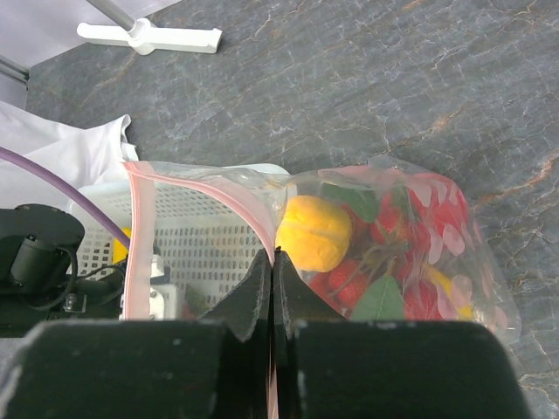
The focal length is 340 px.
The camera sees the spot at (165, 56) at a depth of 24 in.
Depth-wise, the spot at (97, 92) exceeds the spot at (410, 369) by 25 in.
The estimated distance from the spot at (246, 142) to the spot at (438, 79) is 10 in.
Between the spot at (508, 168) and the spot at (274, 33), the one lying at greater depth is the spot at (274, 33).
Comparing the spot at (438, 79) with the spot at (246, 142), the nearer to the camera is the spot at (438, 79).
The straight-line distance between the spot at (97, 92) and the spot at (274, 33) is 15 in.
